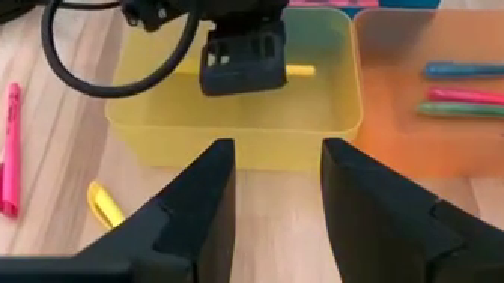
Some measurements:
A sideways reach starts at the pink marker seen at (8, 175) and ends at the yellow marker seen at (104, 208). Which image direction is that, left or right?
right

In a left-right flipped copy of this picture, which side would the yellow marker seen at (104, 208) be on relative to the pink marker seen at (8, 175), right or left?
left

